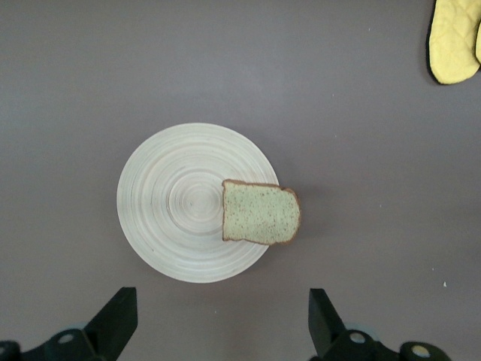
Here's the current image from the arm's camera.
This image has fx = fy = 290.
Operator: Depth estimate for the plate at pixel (x=169, y=191), please. In mm, please. Just the number.
Robot: 544
Operator: Edge to edge, how wide is the bread at pixel (x=261, y=212)? In mm, please. Just the number.
Robot: 139
Operator: Can you estimate how far the bread at pixel (x=261, y=212) is from the plate at pixel (x=169, y=191)? In mm, please. Just the number.
Robot: 175
Operator: Estimate how far from the lens the bread at pixel (x=261, y=212) is. In mm, please. Just the number.
Robot: 516
